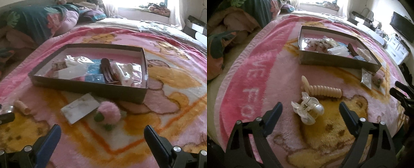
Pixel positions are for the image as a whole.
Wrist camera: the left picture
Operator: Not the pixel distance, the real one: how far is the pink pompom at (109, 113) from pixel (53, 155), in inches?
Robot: 4.3 in
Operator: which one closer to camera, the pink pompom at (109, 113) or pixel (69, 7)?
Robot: the pink pompom at (109, 113)
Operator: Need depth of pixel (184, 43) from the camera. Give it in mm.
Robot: 589 mm
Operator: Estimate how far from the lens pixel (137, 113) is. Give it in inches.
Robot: 7.5 in
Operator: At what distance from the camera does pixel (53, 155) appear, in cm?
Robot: 12.3 cm
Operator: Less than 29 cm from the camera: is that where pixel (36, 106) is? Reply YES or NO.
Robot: YES
